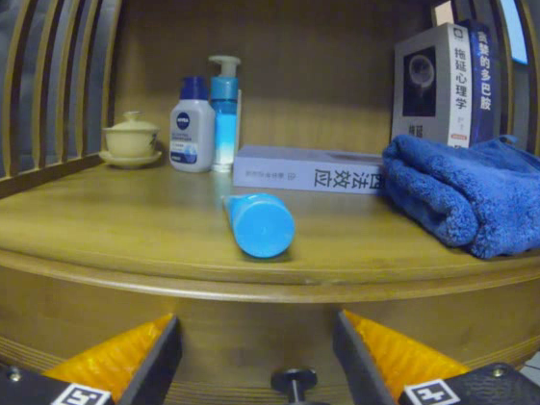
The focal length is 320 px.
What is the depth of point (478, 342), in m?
0.156
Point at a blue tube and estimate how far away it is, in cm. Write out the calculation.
Position in the image: (260, 223)
Endpoints: (232, 232), (292, 217)
Apparent size = √((292 − 232)² + (232 − 217)²) = 62 px
Real size ≈ 3.1 cm
Depth = focal length × real size / apparent size = 320 × 3.1 / 62 = 16.0 cm
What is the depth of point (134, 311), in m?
0.138
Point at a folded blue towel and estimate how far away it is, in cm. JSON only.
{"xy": [489, 193], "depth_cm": 15.6}
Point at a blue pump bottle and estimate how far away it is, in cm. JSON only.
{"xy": [224, 107], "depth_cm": 38.8}
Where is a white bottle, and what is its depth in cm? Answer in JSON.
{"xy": [192, 127], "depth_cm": 37.2}
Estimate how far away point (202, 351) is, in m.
0.144
